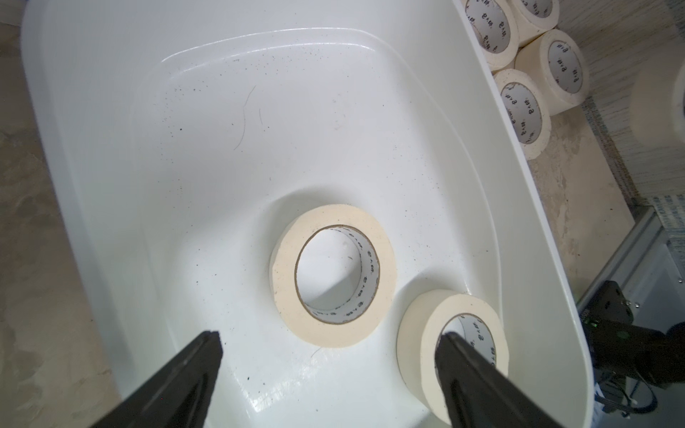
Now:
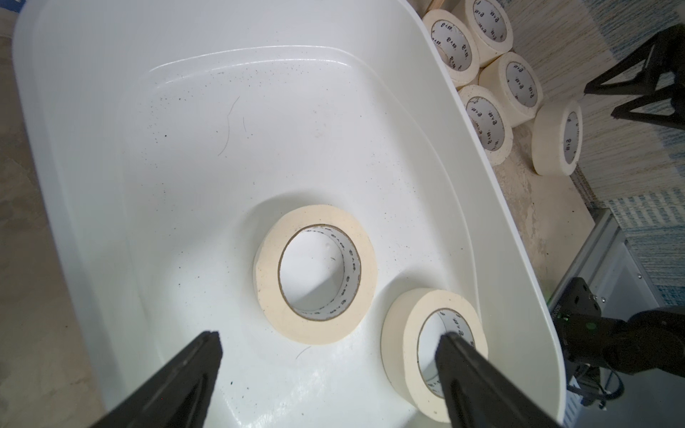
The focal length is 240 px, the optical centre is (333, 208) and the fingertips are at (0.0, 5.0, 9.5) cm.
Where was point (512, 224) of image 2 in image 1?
[546, 225]
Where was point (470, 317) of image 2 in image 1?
[492, 322]
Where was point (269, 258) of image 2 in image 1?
[286, 259]
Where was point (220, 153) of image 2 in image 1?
[236, 148]
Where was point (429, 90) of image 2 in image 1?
[461, 77]
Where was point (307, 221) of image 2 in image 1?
[325, 221]
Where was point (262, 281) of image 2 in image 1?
[279, 283]
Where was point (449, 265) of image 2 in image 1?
[472, 266]
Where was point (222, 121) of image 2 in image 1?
[238, 112]
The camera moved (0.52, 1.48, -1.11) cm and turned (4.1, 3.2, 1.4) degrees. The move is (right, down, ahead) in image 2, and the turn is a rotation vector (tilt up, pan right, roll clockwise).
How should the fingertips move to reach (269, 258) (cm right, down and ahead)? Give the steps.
In image 1: (286, 259)
Lens distortion: small
With the camera's turn undone = (286, 259) rotated by (-4.1, -3.2, -1.4) degrees = (272, 279)
Shift in y = 279 - 258 = 21 px
Pixels from centre = 279 - 208 = 71 px
Depth = (focal length * move down - pixels from centre * move ahead) / shift = (240 * 1.48 - 71 * (-1.11)) / 21 = (355.2 - (-78.81)) / 21 = 434.01 / 21 = 20.7 cm
Right of the camera ≈ -5.5 cm
Down from the camera ≈ 4.0 cm
Offset = (right, down, depth) - fingertips = (-5.5, 4.0, 20.7) - (0.0, 5.0, 9.5) = (-5.5, -1.0, 11.2) cm
Between the fingers? no
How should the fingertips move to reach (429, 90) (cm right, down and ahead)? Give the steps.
In image 1: (461, 77)
Lens distortion: small
With the camera's turn undone = (461, 77) rotated by (-4.1, -3.2, -1.4) degrees = (437, 99)
Shift in y = 99 - 90 = 9 px, too small to triangulate
Depth by eye ≈ 26.5 cm
Right of the camera ≈ 10.6 cm
Down from the camera ≈ -12.2 cm
Offset = (right, down, depth) - fingertips = (10.6, -12.2, 26.5) - (0.0, 5.0, 9.5) = (10.6, -17.2, 17.0) cm
Between the fingers? no
